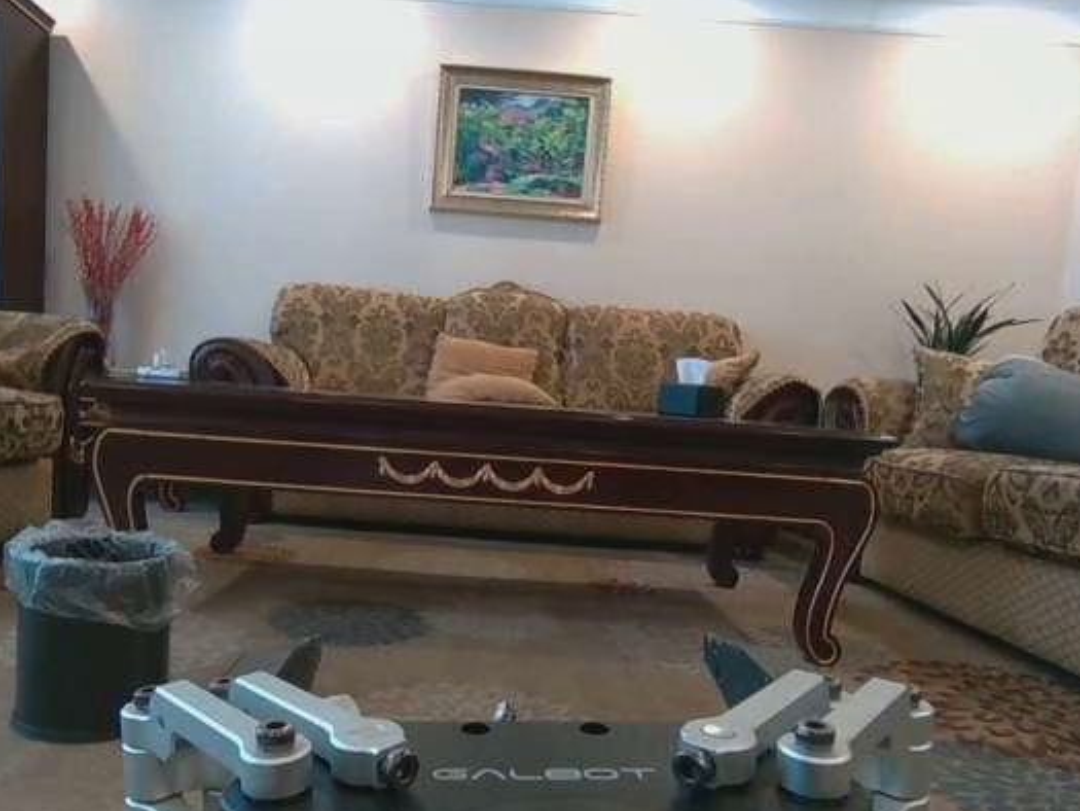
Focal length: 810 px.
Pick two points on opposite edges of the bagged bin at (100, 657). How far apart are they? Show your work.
Physical size ≈ 34.5 cm
Endpoints: (100, 527), (100, 739)
Apparent size = 739 - 527 = 212 px
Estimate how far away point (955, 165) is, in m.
3.724
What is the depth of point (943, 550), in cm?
212.0
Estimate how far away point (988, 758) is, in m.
1.305
